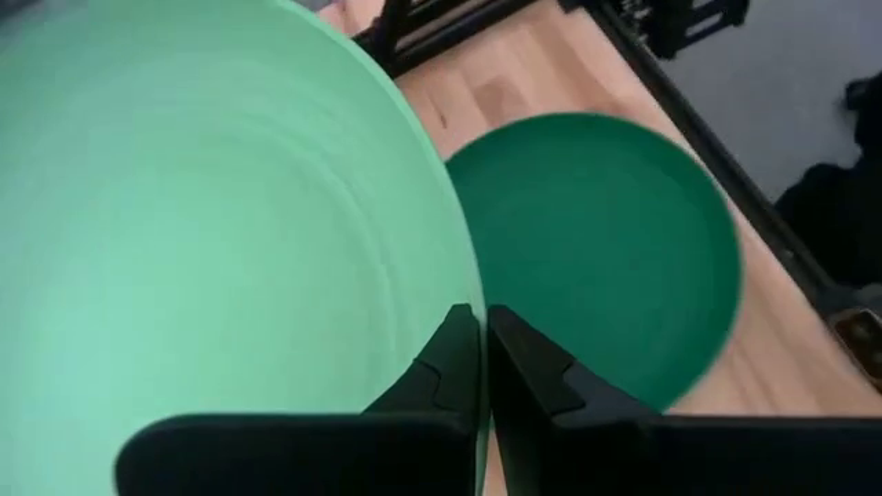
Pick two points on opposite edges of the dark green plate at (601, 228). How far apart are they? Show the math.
Physical span ≈ 24.3 cm
Opposite edges: (463, 149), (732, 320)
Apparent span = sqrt((732 - 463)^2 + (320 - 149)^2) = 319 px
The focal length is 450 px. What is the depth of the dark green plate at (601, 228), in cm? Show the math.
Distance = focal length * physical span / apparent span = 450 * 24.3 / 319 = 34.3 cm
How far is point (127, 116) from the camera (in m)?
0.152
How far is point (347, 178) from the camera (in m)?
0.139
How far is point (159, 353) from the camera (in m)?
0.153
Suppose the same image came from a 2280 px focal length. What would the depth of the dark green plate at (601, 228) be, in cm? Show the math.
Distance = focal length * physical span / apparent span = 2280 * 24.3 / 319 = 173.7 cm
